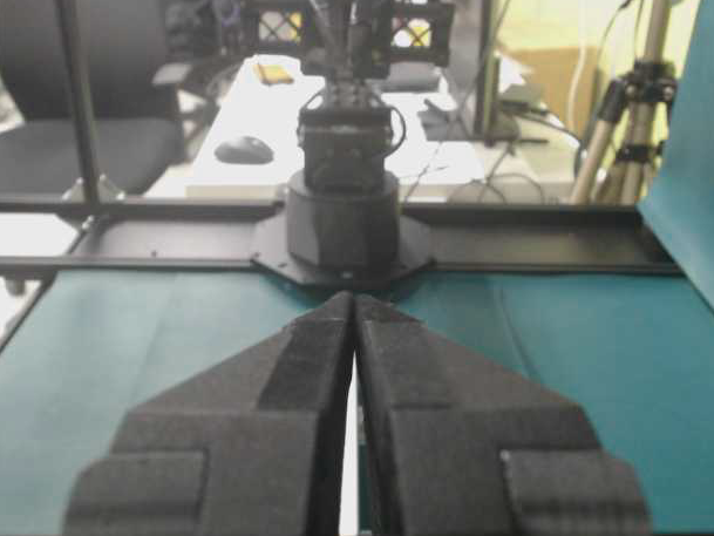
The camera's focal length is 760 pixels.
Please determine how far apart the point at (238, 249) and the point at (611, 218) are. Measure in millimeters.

Roughly 414 mm

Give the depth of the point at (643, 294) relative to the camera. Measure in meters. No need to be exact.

Roughly 0.71 m

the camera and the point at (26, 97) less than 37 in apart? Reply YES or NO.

NO

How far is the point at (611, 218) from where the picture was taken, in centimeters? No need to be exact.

Roughly 86 cm

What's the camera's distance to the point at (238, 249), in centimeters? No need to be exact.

Roughly 78 cm

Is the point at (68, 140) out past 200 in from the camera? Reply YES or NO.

NO

